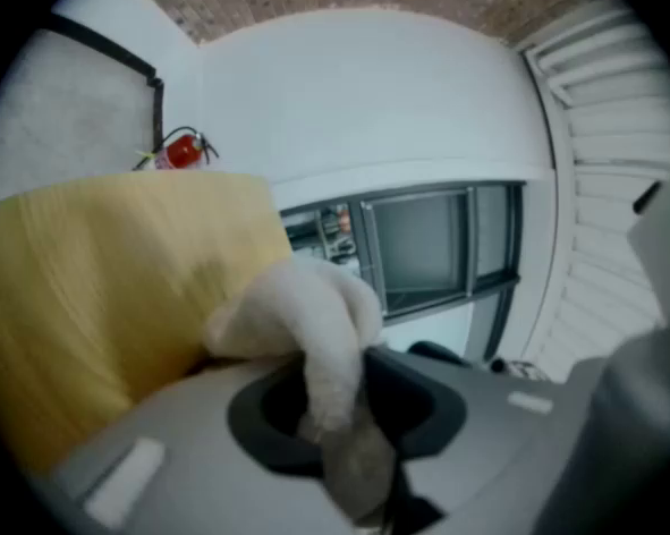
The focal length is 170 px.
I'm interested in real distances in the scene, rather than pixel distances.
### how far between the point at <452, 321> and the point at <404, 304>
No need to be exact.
51 centimetres

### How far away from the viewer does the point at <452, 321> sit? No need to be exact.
123 centimetres

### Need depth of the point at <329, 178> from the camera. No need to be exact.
69 centimetres

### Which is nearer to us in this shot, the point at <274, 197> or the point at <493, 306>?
the point at <274, 197>

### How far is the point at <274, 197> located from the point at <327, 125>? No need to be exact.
40 centimetres

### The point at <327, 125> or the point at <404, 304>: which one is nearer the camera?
the point at <327, 125>

